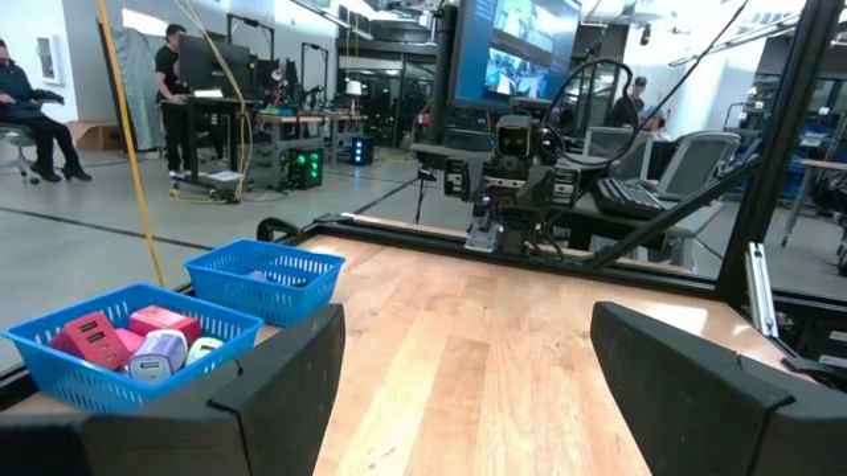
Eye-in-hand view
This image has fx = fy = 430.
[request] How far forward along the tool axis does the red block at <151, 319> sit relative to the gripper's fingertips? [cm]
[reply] 22.5
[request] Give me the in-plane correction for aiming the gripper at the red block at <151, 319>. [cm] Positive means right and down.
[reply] (-24.9, +13.2)
